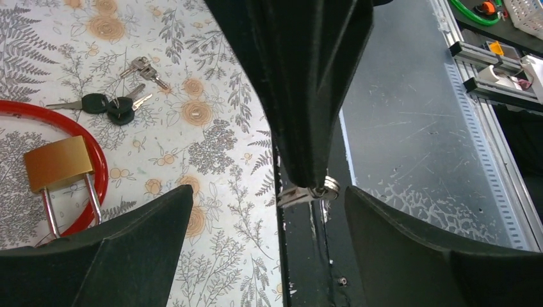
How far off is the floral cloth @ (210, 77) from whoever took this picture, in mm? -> 409 mm
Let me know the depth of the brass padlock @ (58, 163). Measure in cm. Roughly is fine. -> 28 cm
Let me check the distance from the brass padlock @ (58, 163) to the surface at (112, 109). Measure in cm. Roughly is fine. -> 8 cm
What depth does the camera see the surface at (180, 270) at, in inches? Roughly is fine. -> 12 in
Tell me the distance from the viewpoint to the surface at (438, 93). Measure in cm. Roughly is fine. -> 61 cm
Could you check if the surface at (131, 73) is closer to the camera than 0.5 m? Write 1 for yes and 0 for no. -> 1
